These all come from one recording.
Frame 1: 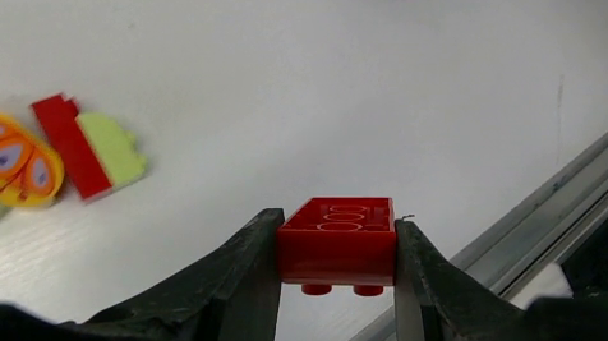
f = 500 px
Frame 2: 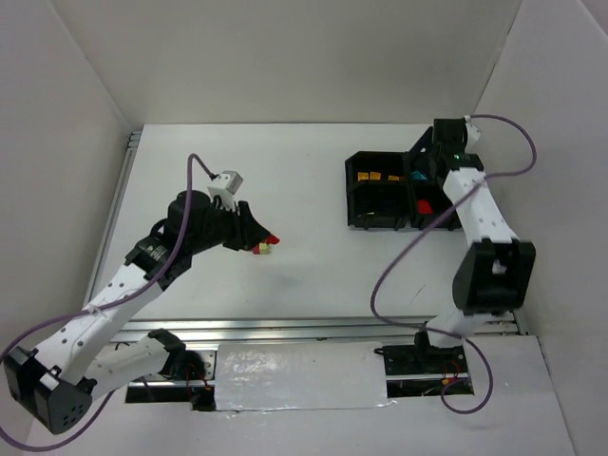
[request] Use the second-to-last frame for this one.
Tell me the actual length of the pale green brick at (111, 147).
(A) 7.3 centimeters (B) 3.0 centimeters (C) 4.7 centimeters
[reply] (C)
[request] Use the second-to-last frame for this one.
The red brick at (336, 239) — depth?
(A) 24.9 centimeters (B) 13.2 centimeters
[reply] (B)
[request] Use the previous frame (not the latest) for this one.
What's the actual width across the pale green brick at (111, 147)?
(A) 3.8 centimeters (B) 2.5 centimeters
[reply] (B)
